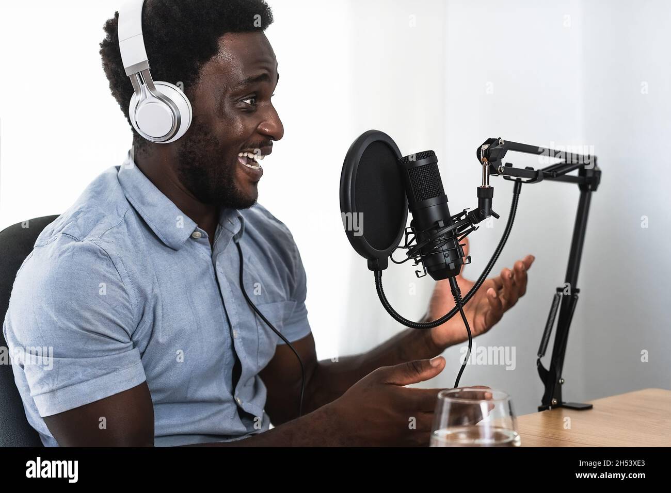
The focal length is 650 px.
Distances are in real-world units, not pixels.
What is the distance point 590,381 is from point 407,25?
1.00m

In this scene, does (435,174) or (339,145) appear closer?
(435,174)

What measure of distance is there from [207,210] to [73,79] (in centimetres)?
56

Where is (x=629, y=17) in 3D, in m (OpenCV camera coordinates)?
(0.65, -0.51, 1.44)

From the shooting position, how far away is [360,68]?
65.2 inches

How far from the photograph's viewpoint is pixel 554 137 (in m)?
1.58

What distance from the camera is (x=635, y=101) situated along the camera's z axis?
4.70 ft

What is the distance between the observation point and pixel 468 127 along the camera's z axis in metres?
1.70

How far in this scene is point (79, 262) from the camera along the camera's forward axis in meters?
0.86

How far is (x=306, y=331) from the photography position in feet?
4.20

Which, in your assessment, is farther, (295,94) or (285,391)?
(295,94)

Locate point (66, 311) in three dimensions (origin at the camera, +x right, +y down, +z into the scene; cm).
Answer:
(-35, 8, 83)

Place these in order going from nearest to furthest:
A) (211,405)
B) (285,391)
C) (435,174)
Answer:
1. (435,174)
2. (211,405)
3. (285,391)

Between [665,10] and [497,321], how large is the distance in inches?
32.4

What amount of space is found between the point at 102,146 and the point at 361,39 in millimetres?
689

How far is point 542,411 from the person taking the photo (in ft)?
3.58

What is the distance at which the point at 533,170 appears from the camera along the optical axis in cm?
95

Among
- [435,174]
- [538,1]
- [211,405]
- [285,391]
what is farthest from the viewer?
[538,1]

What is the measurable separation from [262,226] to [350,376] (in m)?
0.33

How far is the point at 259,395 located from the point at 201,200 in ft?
1.17

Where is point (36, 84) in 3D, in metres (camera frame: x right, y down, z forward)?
(-0.63, -0.34, 1.37)

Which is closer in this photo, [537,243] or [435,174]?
[435,174]

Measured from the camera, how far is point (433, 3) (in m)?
1.69
